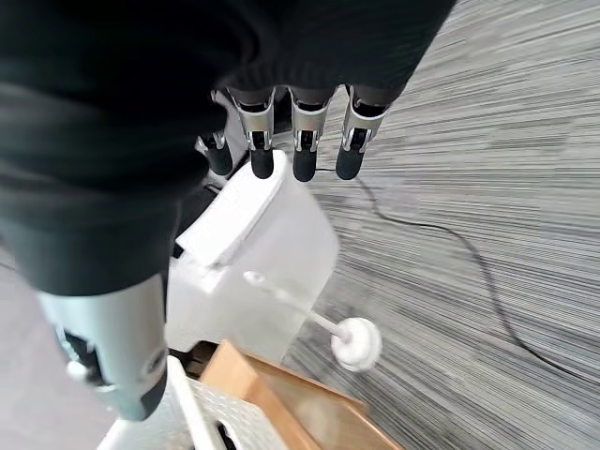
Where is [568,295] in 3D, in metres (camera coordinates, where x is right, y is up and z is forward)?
(0.524, -0.104, 0.547)

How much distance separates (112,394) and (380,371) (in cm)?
72.1

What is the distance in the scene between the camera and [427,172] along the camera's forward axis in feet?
3.06

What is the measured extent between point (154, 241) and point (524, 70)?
1.22m

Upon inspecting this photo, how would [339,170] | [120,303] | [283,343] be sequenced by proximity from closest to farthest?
[120,303] → [339,170] → [283,343]

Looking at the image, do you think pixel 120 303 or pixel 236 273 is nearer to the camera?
pixel 120 303

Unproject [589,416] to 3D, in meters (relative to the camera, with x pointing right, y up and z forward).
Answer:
(0.470, -0.275, 0.446)

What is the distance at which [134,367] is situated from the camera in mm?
88

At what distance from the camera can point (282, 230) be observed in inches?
33.31

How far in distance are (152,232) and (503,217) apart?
2.738 ft

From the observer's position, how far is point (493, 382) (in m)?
0.55

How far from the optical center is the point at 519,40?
963 mm

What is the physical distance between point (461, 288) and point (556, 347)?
0.20 metres

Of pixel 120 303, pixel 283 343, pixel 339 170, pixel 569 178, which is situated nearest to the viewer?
pixel 120 303

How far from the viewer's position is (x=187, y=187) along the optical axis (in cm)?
7.5

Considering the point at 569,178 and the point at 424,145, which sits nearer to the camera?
the point at 569,178

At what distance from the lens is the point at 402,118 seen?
3.837 ft

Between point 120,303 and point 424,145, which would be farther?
point 424,145

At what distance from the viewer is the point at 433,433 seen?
574 millimetres

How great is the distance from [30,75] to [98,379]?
0.257ft

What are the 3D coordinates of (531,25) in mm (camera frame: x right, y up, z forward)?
(812, 711, 966)

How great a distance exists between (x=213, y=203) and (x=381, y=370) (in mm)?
700

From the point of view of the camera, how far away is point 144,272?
0.08 metres
